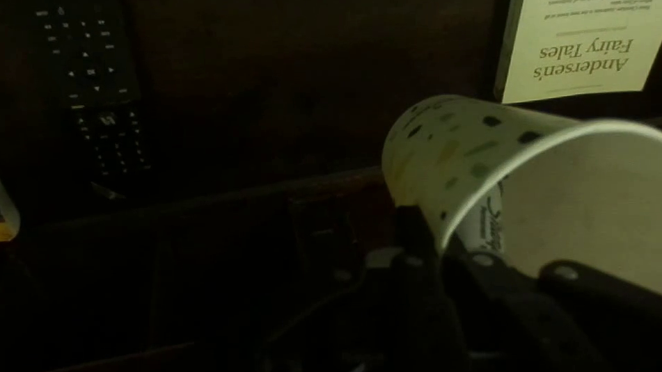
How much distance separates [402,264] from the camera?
0.13m

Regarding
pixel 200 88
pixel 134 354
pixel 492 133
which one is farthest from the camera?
pixel 200 88

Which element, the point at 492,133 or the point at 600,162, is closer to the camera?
the point at 492,133

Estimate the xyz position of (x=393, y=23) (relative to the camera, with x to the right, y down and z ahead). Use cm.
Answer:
(4.8, -12.4, 38.7)

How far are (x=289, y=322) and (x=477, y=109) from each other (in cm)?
11.7

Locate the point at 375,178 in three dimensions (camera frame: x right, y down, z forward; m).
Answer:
(0.042, -0.007, 0.477)

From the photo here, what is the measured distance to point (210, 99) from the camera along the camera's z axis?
0.40m

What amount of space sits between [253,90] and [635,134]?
301mm

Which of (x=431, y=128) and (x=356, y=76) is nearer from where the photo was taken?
(x=431, y=128)

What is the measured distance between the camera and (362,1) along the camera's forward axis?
37.2 cm

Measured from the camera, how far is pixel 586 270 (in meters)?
0.12

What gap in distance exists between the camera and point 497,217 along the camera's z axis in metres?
0.19

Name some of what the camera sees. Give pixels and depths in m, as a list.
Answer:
- marker (487, 223): 0.190 m

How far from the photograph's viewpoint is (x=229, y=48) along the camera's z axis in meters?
0.37

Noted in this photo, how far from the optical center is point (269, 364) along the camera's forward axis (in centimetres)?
9.6

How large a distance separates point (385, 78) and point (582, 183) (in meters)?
0.25

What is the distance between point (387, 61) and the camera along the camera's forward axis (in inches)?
16.01

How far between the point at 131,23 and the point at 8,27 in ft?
0.25
